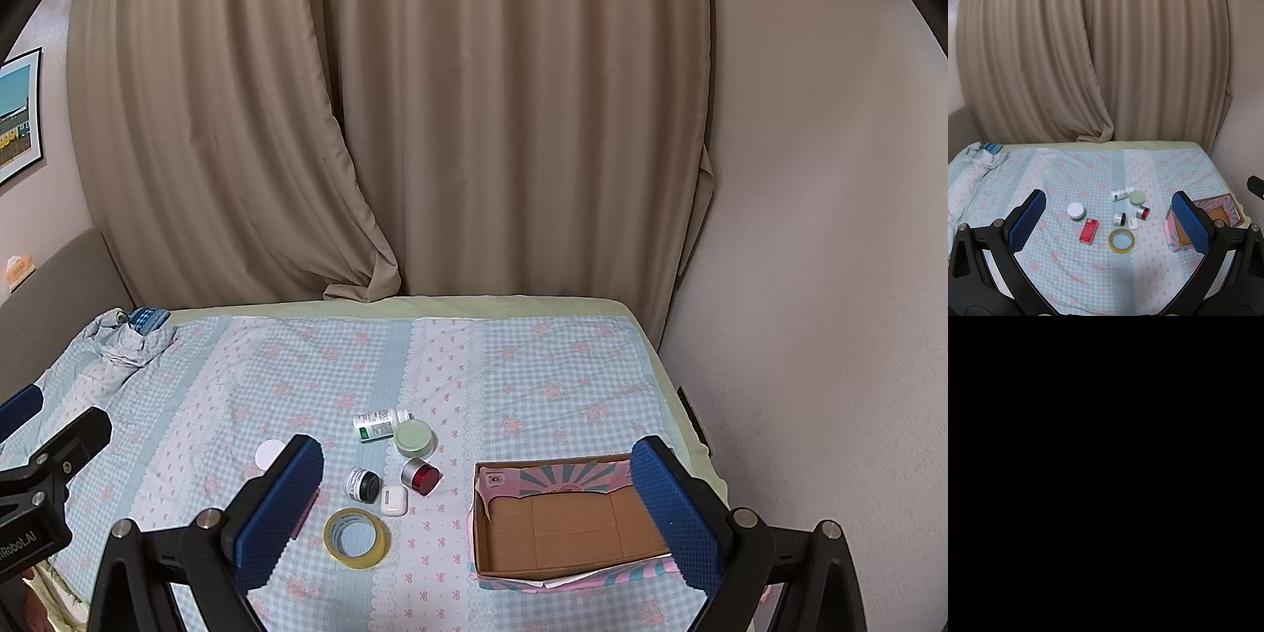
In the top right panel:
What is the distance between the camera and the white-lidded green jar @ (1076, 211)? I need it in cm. Roughly 59.5 cm from the viewpoint.
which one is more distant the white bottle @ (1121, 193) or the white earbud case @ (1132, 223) The white bottle is more distant.
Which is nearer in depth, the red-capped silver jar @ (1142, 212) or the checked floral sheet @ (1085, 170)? The red-capped silver jar is nearer.
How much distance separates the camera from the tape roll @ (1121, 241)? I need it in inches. I'd estimate 20.2 in.
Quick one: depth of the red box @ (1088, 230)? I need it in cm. The camera is 52.3 cm from the red box @ (1088, 230).
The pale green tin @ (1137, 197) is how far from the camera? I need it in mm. Roughly 638 mm.
